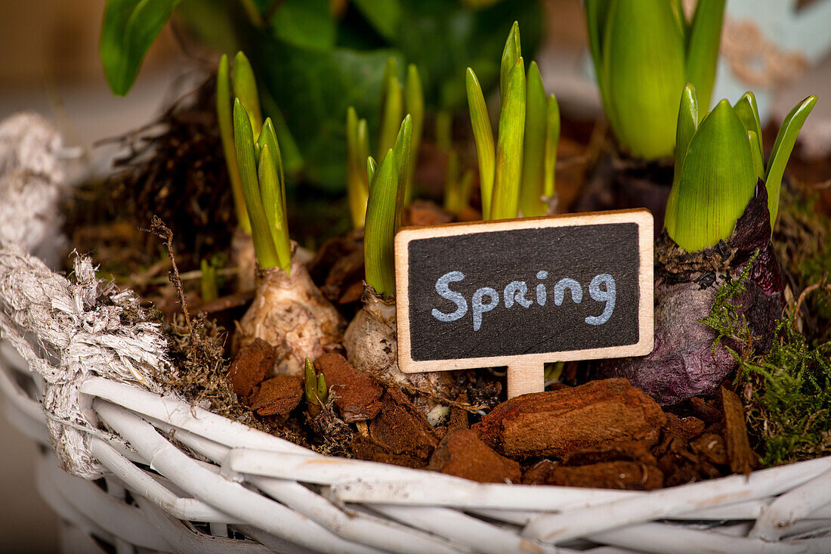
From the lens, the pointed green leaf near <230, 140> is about 30.6 cm away.
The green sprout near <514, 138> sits 26.1 cm from the camera.
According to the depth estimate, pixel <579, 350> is 26.3 cm from the camera.
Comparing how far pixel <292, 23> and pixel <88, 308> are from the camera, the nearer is pixel <88, 308>.
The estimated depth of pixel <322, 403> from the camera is 25.8 cm.
